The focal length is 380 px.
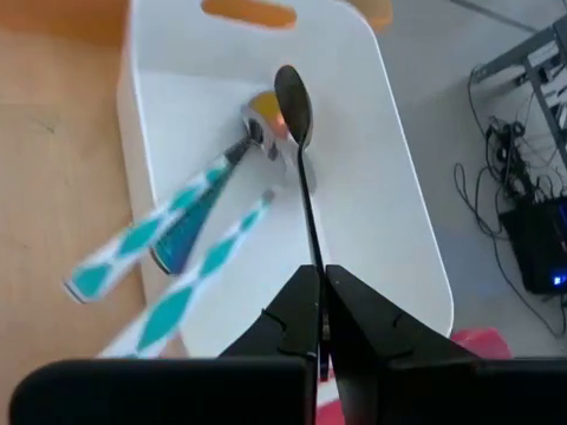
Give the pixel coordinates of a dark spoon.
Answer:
[298, 131]

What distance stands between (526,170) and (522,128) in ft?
1.114

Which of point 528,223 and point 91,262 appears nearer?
point 91,262

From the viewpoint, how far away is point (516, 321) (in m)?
1.878

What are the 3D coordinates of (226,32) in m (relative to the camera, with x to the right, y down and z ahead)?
(-0.032, -0.100, 0.212)

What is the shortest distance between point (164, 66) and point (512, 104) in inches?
114.97

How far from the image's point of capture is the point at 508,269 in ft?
6.477

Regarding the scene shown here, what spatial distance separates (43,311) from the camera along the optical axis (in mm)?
169

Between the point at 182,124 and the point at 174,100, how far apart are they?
1.6cm

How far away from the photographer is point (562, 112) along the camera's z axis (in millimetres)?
2241

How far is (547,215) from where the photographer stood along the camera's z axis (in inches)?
77.02

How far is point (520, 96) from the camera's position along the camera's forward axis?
2671 millimetres

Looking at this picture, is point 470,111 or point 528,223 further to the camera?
point 470,111

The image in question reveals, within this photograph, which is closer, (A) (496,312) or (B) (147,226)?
(B) (147,226)

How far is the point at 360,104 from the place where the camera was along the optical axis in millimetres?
230

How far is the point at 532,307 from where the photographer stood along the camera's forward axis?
1993 mm

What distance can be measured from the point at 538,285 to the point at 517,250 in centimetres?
19.9

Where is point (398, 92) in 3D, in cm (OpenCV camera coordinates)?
(57.1, -59.6, 189.7)

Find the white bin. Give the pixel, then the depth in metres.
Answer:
(398, 224), 0.213 metres
